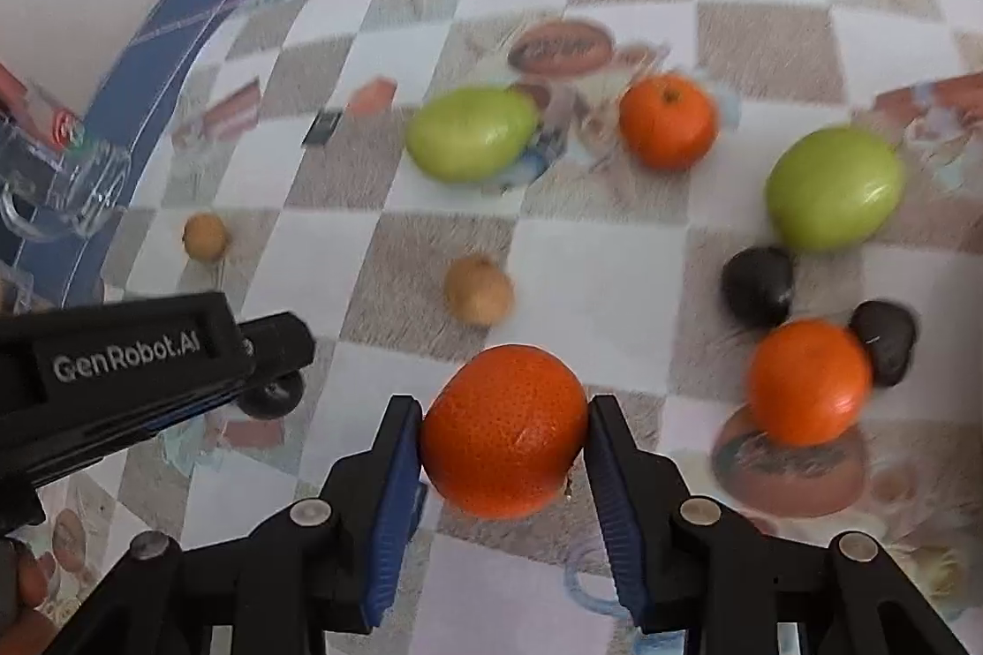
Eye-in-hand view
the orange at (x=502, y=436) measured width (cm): 3.2
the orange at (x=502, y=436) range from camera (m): 0.106
